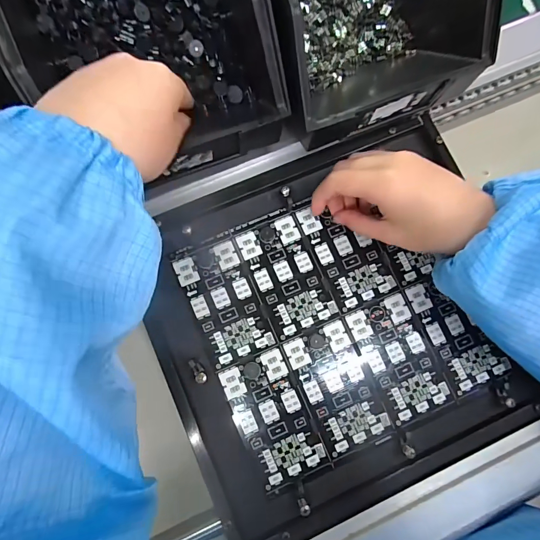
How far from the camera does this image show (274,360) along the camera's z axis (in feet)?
0.931

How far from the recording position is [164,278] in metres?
0.296

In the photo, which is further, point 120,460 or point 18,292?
point 120,460

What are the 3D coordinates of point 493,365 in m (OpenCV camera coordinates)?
(0.186, 0.079, 0.285)

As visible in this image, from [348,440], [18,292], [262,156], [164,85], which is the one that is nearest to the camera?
[18,292]

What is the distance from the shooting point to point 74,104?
0.176m

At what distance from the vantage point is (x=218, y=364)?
0.282m

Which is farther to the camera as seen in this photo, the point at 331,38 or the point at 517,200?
the point at 331,38

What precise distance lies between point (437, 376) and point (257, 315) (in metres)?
0.156

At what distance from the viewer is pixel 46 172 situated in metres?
0.136

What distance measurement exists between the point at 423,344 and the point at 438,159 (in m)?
0.167

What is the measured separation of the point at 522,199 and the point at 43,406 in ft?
0.876

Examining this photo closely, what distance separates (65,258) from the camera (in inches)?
5.65

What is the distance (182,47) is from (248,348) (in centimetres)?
24.4

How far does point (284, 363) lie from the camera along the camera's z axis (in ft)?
0.929

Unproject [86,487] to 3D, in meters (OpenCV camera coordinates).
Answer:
(-0.098, 0.117, 0.186)

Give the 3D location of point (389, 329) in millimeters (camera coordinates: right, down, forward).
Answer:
(100, 50, 290)

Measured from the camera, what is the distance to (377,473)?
0.264m

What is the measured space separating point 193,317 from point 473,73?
28.5 centimetres

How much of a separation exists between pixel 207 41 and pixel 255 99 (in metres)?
0.063

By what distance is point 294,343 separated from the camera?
0.942 ft

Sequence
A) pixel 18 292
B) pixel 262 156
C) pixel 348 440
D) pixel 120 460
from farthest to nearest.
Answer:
pixel 262 156 → pixel 348 440 → pixel 120 460 → pixel 18 292

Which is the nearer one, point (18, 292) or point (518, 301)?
point (18, 292)
